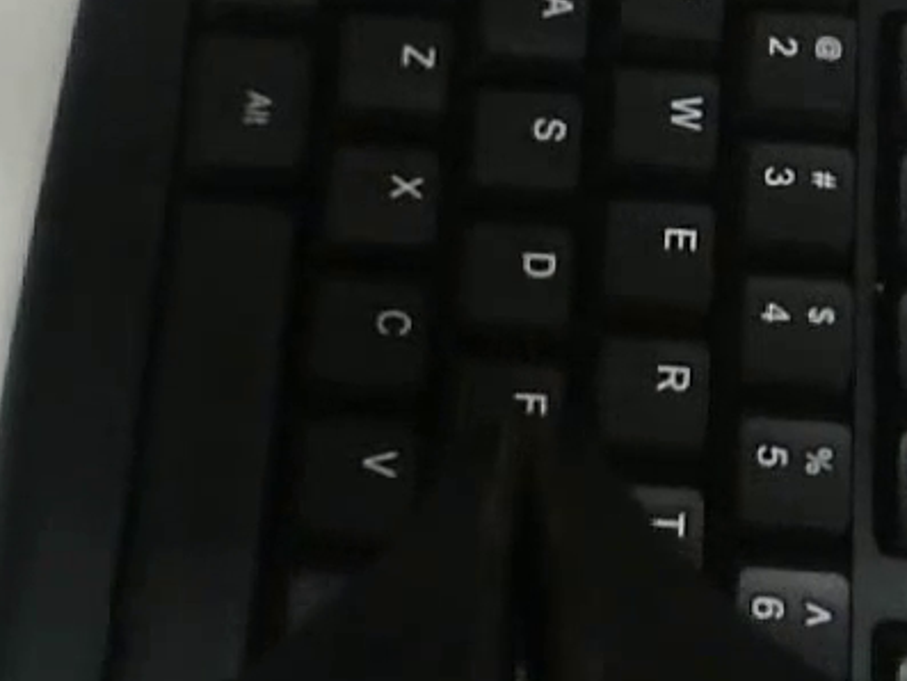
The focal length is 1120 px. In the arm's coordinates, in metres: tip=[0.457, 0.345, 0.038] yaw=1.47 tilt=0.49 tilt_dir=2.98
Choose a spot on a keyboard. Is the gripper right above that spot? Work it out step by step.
Keyboard: pixel (590, 90)
Spot straight below the gripper: (512, 534)
Error right in the image ≈ 0.010 m
Error up in the image ≈ 0.060 m
Image right, in the arm's axes = (cos(yaw), sin(yaw)) = (cos(1.47), sin(1.47)) = (0.101, 0.995)
Image up, in the arm's axes = (-sin(yaw), cos(yaw)) = (-0.995, 0.101)
Move = error right · image right + error up · image up = 0.010 · (0.101, 0.995) + 0.060 · (-0.995, 0.101) = (-0.059, 0.016) m
New position = tip + move = (0.457, 0.345) + (-0.059, 0.016) = (0.398, 0.361) m
Length of the move = √((-0.059)² + 0.016²) = 0.061 m
Lined up (within 0.02 m)? 0.061 ≥ 0.02, so no
